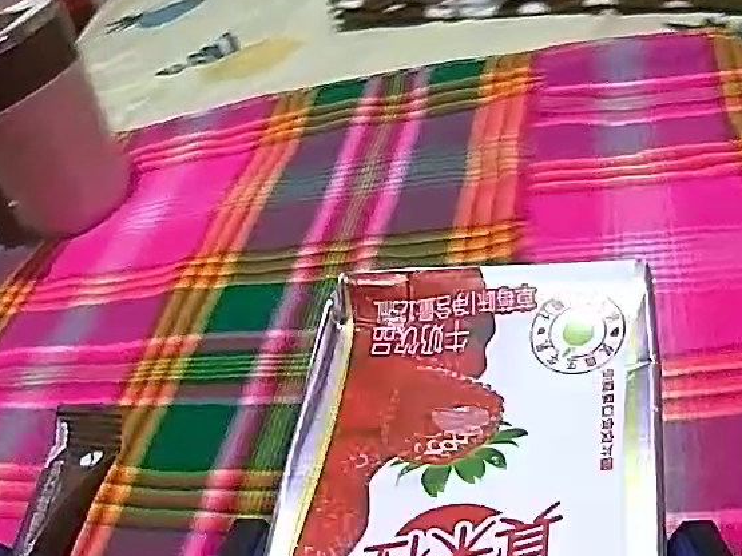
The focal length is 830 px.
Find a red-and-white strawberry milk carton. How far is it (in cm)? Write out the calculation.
Pixel: (471, 493)
Opposite edges: (274, 516), (663, 516)
Apparent span = 663 − 274 = 389 px
Physical span ≈ 5.1 cm
Distance = focal length × physical span / apparent span = 830 × 5.1 / 389 = 10.9 cm
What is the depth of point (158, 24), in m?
1.018
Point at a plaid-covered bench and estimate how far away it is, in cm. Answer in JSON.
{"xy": [594, 171], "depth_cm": 36.6}
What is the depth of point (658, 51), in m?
0.429
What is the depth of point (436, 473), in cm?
10.9
